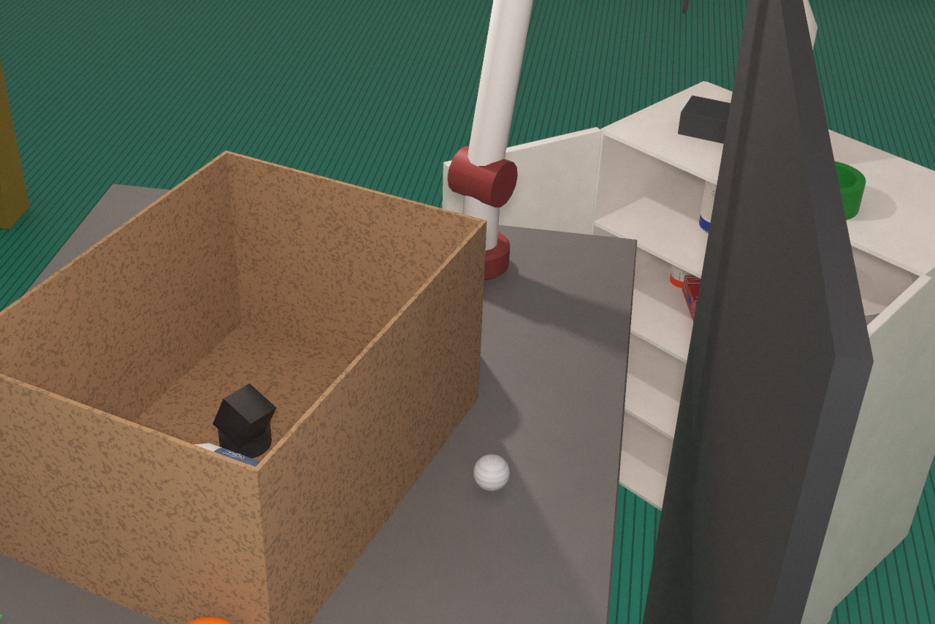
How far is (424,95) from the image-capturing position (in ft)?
12.383

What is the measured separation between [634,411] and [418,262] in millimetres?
1115

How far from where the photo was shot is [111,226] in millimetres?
1574

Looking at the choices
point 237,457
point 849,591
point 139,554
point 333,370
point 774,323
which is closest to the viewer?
point 774,323

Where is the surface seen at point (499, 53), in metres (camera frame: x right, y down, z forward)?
(0.035, -0.288, 1.373)

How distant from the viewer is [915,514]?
92.05 inches

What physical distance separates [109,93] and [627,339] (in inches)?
107.09

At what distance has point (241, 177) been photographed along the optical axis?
1.290m

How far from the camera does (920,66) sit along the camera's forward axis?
4.081 meters

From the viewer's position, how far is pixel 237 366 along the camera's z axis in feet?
4.394

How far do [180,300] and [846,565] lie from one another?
1.309m

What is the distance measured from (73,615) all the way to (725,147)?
89.6cm

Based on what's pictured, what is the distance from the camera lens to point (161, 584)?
3.346 feet

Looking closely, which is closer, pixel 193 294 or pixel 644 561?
pixel 193 294

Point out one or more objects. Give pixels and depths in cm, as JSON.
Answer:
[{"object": "ball", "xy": [491, 472], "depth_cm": 117.4}]

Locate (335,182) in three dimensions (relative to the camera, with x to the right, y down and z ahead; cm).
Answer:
(-13.3, -13.0, 123.8)

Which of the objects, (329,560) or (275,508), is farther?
(329,560)

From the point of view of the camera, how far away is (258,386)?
4.307 ft
